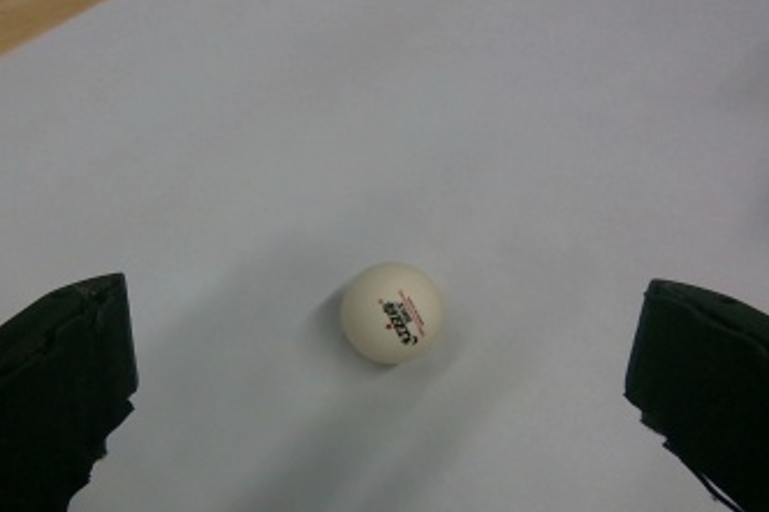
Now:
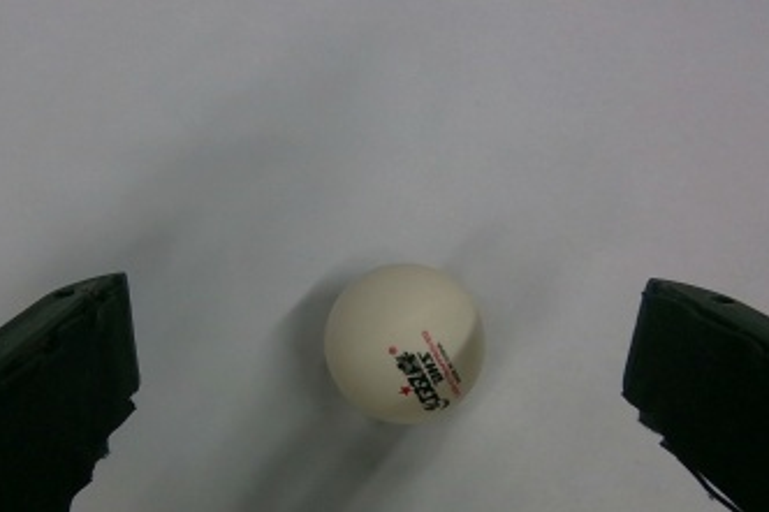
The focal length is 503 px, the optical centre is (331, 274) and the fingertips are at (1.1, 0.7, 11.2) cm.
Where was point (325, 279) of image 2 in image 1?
[343, 284]
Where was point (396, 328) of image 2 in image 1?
[383, 289]
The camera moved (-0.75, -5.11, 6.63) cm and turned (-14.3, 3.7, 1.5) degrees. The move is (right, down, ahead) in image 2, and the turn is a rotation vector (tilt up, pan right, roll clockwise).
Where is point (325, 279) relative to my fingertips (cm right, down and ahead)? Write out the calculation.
Same point in image 1: (343, 284)
Lens distortion: small
Corrected for the turn = (343, 284) rotated by (14.3, -3.7, -1.5) degrees = (309, 156)
Shift in y = 156 - 279 = -123 px
Pixels from centre = 156 - 274 = -118 px
Depth = (focal length * move down - pixels from centre * move ahead) / shift = (503 * (-5.11) - (-118) * 6.63) / (-123) = (-2570.33 - (-782.34)) / (-123) = -1787.99 / (-123) = 14.5 cm
Right of the camera = (x - centre x) * depth / focal length = (325 - 331) * 14.5 / 503 = -0.2 cm
Down from the camera = (y - centre y) * depth / focal length = (279 - 274) * 14.5 / 503 = 0.1 cm
From the fingertips = (right, down, depth) - fingertips = (-0.2, 0.1, 14.5) - (1.1, 0.7, 11.2) = (-1.3, -0.6, 3.3) cm
Between the fingers? no
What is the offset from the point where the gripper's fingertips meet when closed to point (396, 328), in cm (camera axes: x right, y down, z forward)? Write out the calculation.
Same point in image 1: (383, 289)
Lens distortion: small
Corrected for the turn = (383, 289) rotated by (14.3, -3.7, -1.5) degrees = (350, 161)
Shift in y = 161 - 328 = -167 px
Pixels from centre = 161 - 274 = -113 px
Depth = (focal length * move down - pixels from centre * move ahead) / shift = (503 * (-5.11) - (-113) * 6.63) / (-167) = (-2570.33 - (-749.19)) / (-167) = -1821.14 / (-167) = 10.9 cm
Right of the camera = (x - centre x) * depth / focal length = (396 - 331) * 10.9 / 503 = 1.4 cm
Down from the camera = (y - centre y) * depth / focal length = (328 - 274) * 10.9 / 503 = 1.2 cm
From the fingertips = (right, down, depth) - fingertips = (1.4, 1.2, 10.9) - (1.1, 0.7, 11.2) = (0.3, 0.5, -0.3) cm
Between the fingers? yes
